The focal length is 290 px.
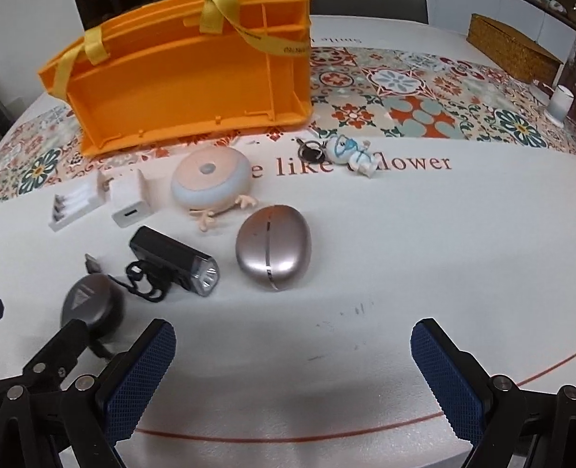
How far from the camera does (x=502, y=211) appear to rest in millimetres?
229

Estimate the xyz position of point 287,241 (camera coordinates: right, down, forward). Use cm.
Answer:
(-0.1, 0.5, 18.8)

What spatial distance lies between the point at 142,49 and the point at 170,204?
6.11 inches

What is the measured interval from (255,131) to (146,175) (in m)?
0.127

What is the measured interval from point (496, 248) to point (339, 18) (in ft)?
2.307

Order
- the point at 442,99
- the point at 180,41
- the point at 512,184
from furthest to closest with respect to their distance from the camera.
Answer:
the point at 442,99
the point at 512,184
the point at 180,41

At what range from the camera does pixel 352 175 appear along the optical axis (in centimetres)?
25.8

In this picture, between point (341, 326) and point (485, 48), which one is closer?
point (341, 326)

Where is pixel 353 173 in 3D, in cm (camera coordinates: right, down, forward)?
(6.1, -5.6, 26.0)

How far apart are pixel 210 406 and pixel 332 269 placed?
0.419 feet

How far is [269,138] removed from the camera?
0.966 feet

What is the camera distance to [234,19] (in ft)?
0.596

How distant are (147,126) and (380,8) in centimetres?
75.1

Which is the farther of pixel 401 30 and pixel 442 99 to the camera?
pixel 401 30

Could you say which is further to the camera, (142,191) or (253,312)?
(142,191)

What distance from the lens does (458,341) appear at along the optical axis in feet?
0.554

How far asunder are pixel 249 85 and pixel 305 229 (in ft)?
0.543

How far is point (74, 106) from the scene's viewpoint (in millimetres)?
230

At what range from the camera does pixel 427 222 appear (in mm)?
226

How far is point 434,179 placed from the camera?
0.832 ft

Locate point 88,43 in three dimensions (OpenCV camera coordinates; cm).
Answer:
(-18.6, -17.7, 17.6)

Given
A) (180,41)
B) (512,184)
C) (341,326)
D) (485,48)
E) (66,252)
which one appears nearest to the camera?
(341,326)

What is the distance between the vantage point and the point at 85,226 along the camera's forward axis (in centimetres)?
24.4
